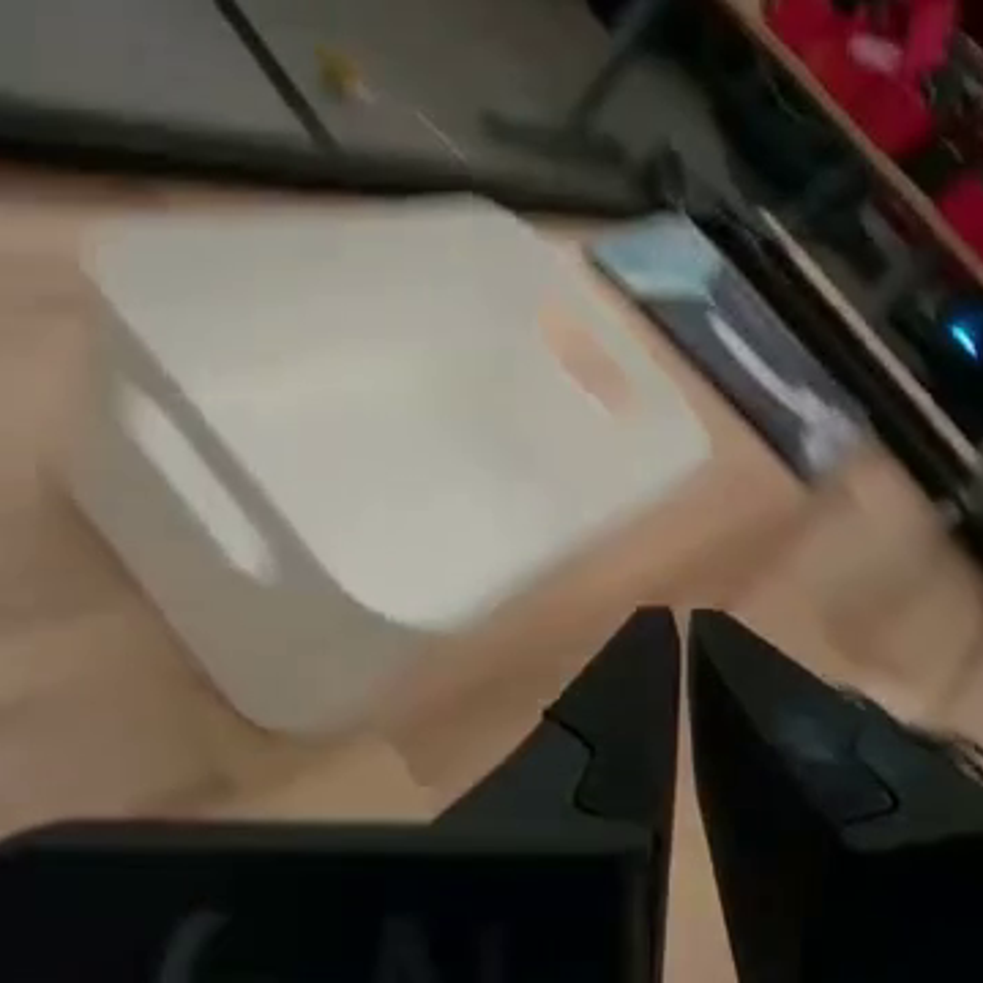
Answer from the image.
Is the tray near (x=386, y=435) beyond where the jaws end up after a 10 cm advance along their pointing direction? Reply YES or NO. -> YES.
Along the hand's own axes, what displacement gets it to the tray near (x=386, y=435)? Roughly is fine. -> 0.10 m to the left, 0.04 m down, 0.25 m forward.
